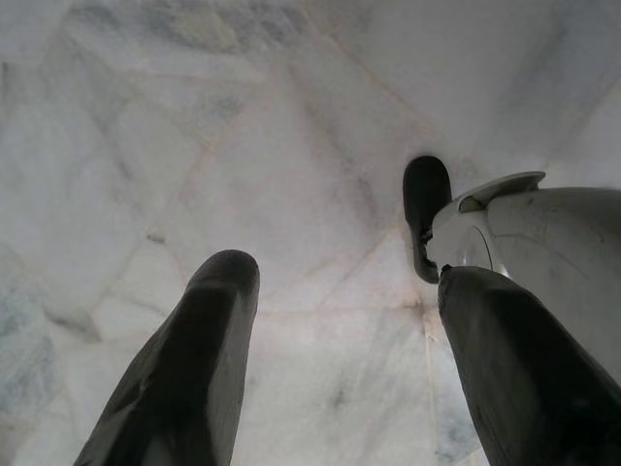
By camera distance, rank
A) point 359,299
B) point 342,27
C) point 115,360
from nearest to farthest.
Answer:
1. point 342,27
2. point 359,299
3. point 115,360

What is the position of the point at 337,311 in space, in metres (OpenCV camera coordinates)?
(0.038, 0.131, 0.664)

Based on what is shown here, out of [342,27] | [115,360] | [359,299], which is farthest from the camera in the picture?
[115,360]

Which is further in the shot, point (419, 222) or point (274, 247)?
point (274, 247)

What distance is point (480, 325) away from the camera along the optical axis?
0.079 metres

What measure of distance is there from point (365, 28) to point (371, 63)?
0.051 metres

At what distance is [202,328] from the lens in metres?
0.066

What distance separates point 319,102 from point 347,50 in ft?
0.281

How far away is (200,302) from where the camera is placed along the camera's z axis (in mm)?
72

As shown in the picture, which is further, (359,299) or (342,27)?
(359,299)

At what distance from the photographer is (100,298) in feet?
2.337

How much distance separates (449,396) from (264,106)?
56.0 centimetres

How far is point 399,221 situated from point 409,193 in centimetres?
5.0

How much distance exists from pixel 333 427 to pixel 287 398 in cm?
9.4

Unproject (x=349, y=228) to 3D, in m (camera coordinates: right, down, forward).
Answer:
(0.057, -0.006, 0.642)

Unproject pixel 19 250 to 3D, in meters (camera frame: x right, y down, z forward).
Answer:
(-0.533, 0.033, 0.715)

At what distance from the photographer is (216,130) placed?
0.638 meters

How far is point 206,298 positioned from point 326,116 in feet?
1.898

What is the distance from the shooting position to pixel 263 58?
61.2 centimetres

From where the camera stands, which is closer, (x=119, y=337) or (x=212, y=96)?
(x=212, y=96)

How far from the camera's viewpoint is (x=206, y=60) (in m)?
0.622

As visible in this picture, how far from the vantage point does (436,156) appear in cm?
60.9

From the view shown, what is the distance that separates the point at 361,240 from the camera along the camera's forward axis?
0.643 m
